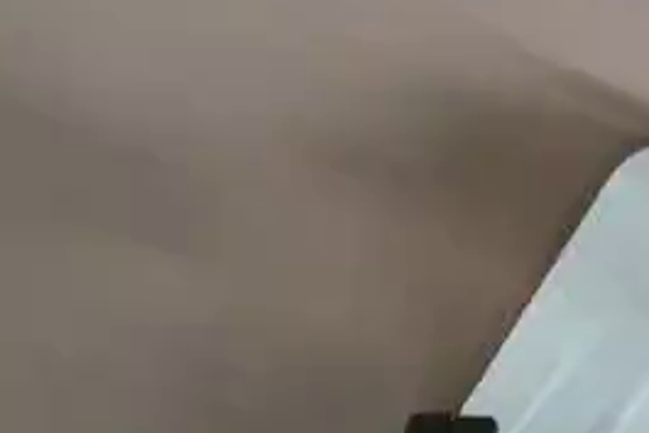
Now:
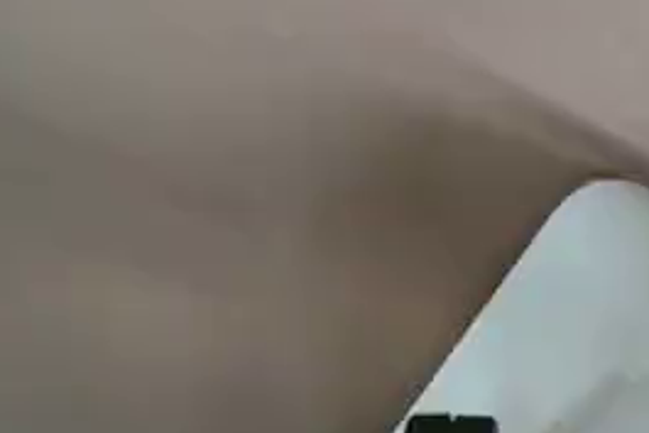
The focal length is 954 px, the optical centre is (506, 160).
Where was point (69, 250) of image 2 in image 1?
[182, 237]
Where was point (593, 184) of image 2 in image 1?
[645, 151]
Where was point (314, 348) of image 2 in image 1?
[400, 313]
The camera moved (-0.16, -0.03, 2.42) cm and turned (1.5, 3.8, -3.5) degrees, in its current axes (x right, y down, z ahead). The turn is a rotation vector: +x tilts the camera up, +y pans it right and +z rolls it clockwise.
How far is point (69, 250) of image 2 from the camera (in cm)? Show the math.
Match in image 1: (182, 237)
Lens distortion: small
With the camera's turn undone = (182, 237) rotated by (-1.5, -3.8, 3.5) degrees = (104, 242)
Disparity in x = 104 - 69 = 35 px
Pixels from centre = 104 - 506 = -402 px
Depth = (focal length * move right - pixels from centre * move ahead) / disparity = (954 * (-0.16) - (-402) * 2.42) / 35 = (-152.64 - (-972.84)) / 35 = 820.2 / 35 = 23.4 cm
